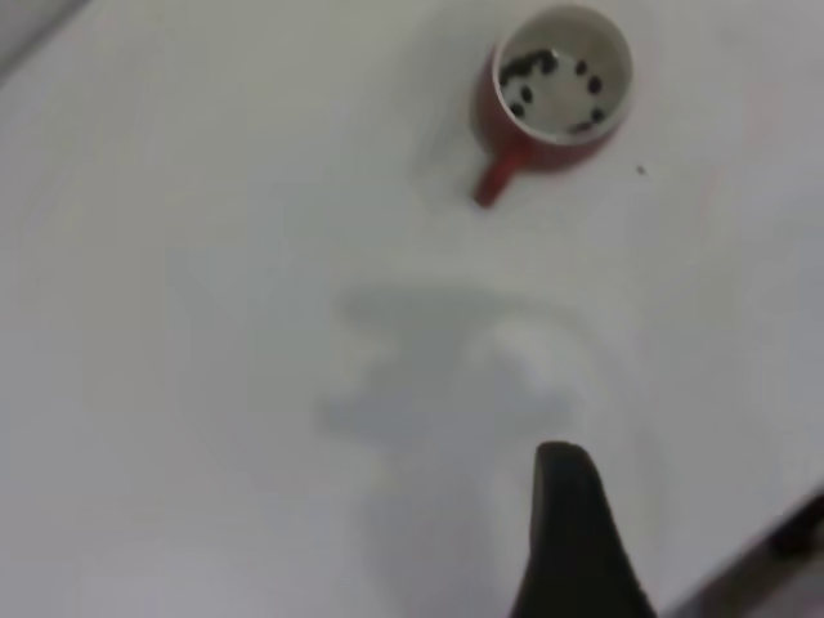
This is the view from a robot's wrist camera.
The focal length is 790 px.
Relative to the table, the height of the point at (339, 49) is 0.0 inches.
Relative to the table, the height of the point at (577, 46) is 1.0 inches.
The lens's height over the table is 20.5 inches.
